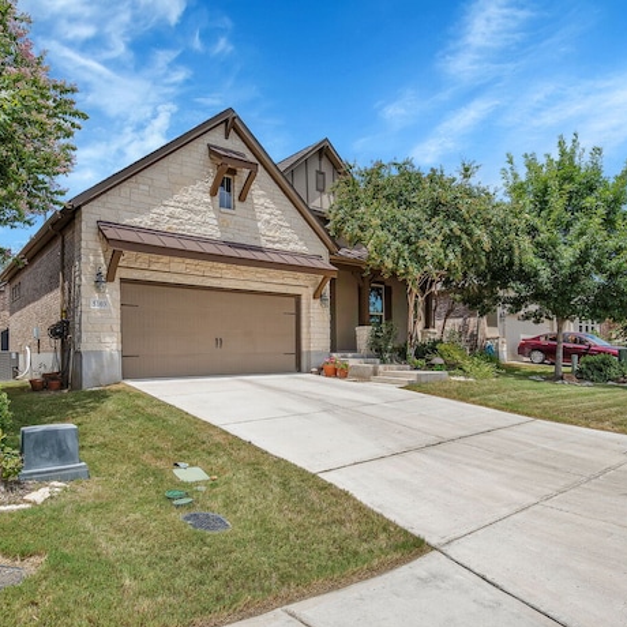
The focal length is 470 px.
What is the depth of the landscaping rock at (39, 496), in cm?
441.6
